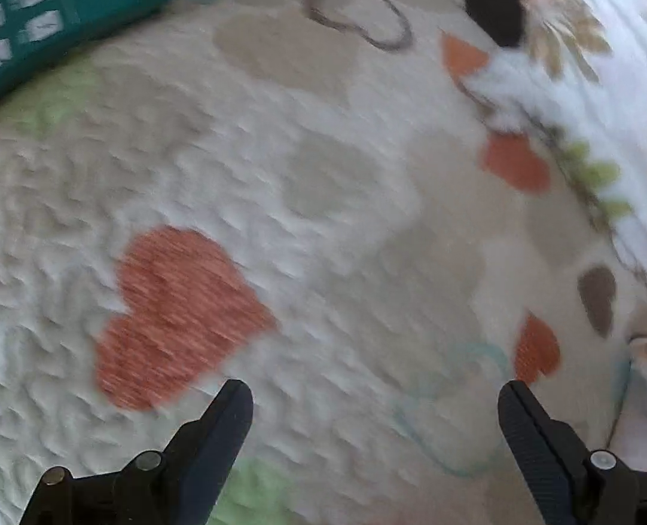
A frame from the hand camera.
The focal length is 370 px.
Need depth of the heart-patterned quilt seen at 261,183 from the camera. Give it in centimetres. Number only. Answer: 21.0
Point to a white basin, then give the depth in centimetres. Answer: Not in the image.
